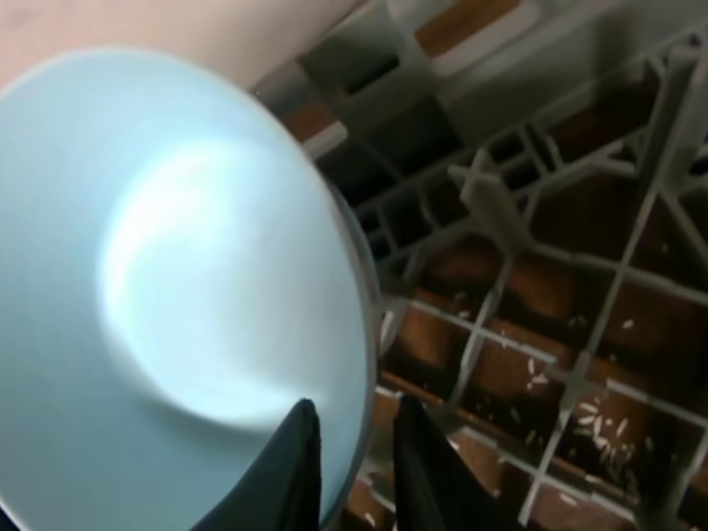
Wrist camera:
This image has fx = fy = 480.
The distance from the camera to point column 469, row 331 is 20 centimetres.
Point column 255, row 483 appears at a camera distance of 6 centimetres.
Relative to point column 589, row 347, point column 435, row 356 is further back by 3 centimetres.
Between point column 540, row 306 and point column 469, row 331, the distance is 3 centimetres.
